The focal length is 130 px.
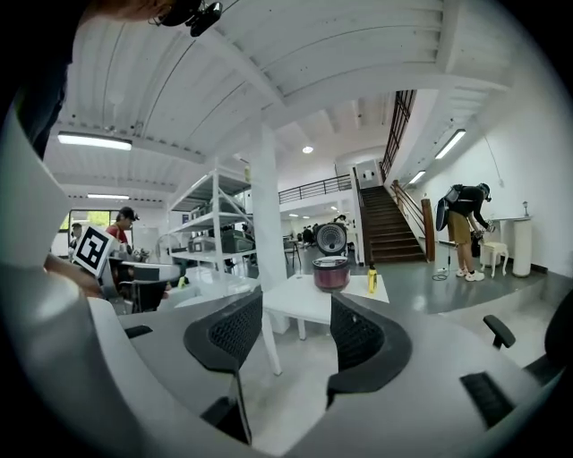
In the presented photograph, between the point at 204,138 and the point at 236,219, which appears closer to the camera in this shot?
the point at 236,219

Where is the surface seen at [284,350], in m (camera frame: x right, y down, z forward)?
(-0.095, 1.270, 1.106)

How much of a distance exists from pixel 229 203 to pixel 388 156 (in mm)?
5587

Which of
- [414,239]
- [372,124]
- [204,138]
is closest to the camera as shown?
[204,138]

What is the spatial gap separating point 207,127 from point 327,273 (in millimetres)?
2498

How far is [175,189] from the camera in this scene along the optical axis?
3.178 metres

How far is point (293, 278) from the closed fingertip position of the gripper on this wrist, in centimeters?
116.4

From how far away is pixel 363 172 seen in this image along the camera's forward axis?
18.992 ft

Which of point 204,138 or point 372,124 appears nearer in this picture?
point 204,138

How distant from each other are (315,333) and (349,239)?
7.386 ft

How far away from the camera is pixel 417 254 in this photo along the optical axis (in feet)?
7.463

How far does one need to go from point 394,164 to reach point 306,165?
4327mm

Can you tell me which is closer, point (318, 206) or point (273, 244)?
point (273, 244)

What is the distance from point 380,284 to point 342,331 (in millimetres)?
953

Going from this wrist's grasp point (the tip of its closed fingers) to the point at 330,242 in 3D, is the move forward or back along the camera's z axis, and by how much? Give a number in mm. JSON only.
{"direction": "forward", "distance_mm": 993}

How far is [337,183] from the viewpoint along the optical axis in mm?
6180

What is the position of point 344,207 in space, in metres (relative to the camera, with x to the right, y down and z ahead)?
(2.397, -0.974, 6.089)

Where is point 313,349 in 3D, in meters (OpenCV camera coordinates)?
(0.204, 1.224, 1.071)

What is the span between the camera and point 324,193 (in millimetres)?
6527

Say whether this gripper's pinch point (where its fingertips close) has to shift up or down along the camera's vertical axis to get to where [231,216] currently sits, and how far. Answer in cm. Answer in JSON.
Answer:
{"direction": "up", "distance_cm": 17.1}

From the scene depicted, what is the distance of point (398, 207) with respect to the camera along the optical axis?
3719 mm

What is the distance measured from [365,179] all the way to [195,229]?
6.773 metres

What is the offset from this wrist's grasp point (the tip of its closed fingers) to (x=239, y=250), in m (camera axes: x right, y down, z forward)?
(-0.568, 0.196, 1.262)

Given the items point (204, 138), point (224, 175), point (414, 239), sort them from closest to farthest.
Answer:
point (224, 175)
point (204, 138)
point (414, 239)

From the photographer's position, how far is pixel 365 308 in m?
0.073

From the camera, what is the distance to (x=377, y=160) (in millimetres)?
5337

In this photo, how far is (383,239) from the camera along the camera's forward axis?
3144 mm
